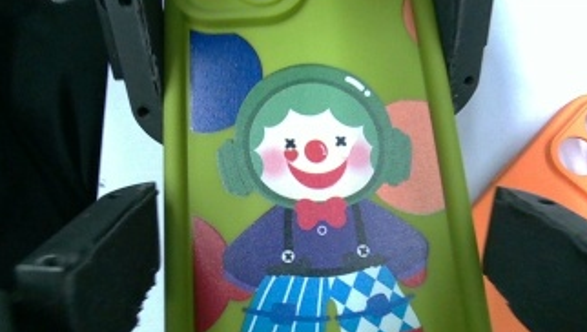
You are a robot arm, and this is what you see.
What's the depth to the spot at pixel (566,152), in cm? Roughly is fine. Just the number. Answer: 17
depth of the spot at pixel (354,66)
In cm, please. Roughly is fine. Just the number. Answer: 10
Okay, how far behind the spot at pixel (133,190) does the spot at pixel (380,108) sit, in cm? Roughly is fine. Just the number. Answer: 2
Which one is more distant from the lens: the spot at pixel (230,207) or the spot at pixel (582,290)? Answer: spot at pixel (230,207)
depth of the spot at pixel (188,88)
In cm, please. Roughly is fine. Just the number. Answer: 9
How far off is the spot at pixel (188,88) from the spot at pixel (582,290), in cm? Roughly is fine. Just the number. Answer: 9
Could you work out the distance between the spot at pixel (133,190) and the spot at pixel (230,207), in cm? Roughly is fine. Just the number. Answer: 2
